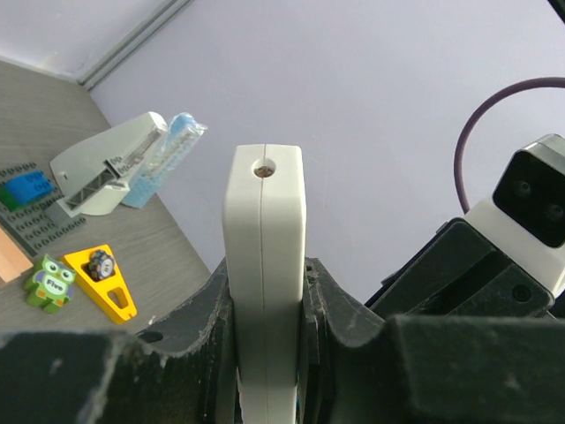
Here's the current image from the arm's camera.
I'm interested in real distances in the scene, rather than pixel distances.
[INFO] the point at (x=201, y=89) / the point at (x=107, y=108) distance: 25.6cm.
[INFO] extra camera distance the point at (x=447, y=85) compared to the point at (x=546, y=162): 64.0cm.
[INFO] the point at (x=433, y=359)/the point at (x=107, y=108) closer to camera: The point at (x=433, y=359).
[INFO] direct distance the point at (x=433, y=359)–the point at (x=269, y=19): 95.4cm.
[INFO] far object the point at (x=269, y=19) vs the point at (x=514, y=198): The point at (x=269, y=19).
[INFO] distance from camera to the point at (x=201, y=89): 91.1cm.
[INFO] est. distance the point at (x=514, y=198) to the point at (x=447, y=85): 71.5cm.
